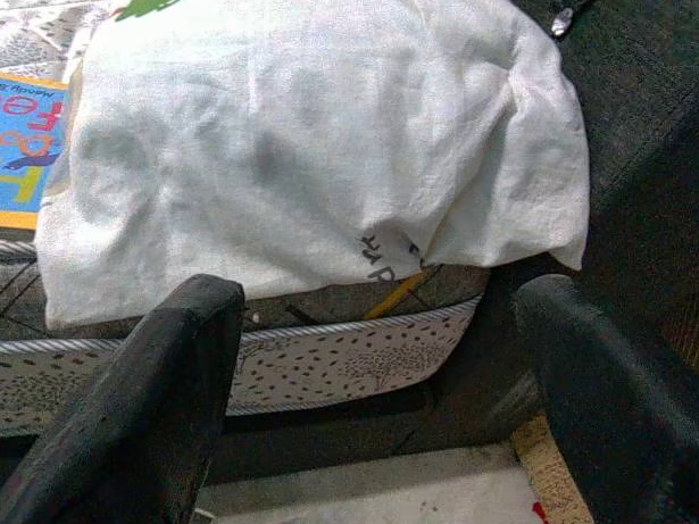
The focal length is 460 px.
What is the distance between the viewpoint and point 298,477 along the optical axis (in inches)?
24.61

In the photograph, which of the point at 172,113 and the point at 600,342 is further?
the point at 172,113

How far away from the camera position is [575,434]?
0.081m

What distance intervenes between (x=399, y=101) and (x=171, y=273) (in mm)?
177

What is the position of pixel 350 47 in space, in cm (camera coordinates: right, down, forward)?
(0.1, -12.6, 27.3)

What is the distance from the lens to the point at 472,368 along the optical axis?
1.589 feet

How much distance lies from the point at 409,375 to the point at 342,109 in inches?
11.97

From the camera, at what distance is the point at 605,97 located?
0.299 m

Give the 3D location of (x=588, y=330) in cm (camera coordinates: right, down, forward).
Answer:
(3.9, 1.1, 7.6)

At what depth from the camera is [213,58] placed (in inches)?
10.53

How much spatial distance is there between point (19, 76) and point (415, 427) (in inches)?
21.92

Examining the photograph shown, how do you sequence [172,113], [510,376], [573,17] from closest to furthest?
[172,113] < [573,17] < [510,376]

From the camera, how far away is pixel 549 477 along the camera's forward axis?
0.643 m

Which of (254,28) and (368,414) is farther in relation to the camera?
(368,414)

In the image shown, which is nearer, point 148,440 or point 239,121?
point 148,440

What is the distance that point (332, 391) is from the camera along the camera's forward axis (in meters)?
0.466

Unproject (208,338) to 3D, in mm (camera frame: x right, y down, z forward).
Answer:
(-24, 13, 79)

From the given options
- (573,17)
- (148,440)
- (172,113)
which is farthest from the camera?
(573,17)

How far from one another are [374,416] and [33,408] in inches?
12.78

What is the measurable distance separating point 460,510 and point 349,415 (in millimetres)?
264

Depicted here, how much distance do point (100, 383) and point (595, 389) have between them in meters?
0.073

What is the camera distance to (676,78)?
25.9 centimetres

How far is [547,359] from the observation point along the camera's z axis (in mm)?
91
